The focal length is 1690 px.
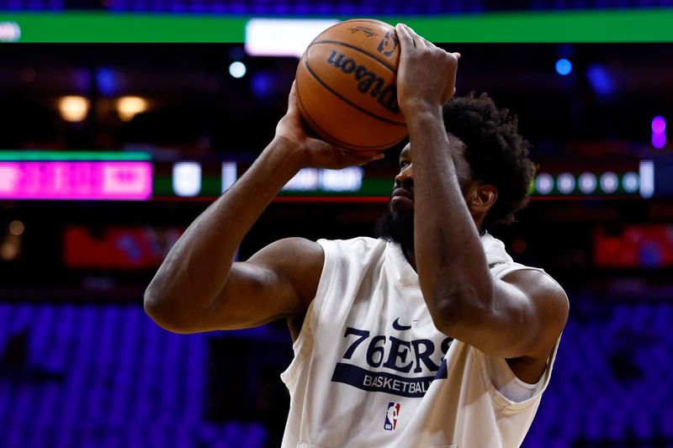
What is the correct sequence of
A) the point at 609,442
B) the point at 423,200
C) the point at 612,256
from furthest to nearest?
the point at 612,256
the point at 609,442
the point at 423,200

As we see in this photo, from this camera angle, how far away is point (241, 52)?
1702cm

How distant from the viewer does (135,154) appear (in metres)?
14.3

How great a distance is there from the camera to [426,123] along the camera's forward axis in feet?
12.5

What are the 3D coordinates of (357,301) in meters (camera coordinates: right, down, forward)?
(0.06, 0.20, 4.36)

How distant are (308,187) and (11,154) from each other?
100 inches

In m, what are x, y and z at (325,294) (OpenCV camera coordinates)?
(-0.03, 0.18, 4.29)

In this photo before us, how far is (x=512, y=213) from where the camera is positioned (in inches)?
205

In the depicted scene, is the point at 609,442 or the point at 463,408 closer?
the point at 463,408

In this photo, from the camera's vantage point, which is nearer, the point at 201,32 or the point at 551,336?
the point at 551,336

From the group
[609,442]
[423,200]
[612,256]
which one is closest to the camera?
[423,200]

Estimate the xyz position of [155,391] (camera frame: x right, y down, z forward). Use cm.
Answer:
(-162, 150, 1510)

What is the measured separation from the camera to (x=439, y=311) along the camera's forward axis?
140 inches

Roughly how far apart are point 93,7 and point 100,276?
337 cm

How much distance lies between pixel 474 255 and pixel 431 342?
57 cm

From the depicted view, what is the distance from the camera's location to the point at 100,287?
16672 mm

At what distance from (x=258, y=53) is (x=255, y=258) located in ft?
38.5

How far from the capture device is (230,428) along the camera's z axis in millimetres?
13984

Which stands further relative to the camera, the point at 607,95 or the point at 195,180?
the point at 607,95

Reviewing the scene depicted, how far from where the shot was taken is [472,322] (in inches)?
140

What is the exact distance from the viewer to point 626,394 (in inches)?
586

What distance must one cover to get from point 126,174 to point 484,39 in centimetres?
369

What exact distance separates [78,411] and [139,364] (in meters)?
0.96
